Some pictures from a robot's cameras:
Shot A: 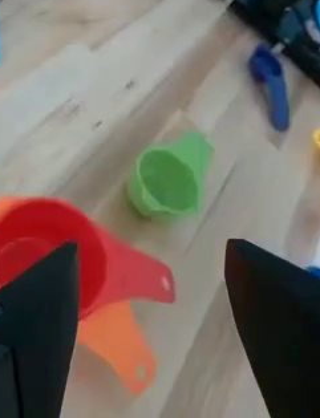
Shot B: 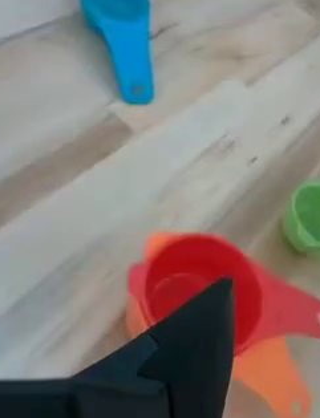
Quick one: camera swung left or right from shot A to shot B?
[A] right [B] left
[B] left
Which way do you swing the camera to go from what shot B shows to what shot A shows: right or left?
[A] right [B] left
[A] right
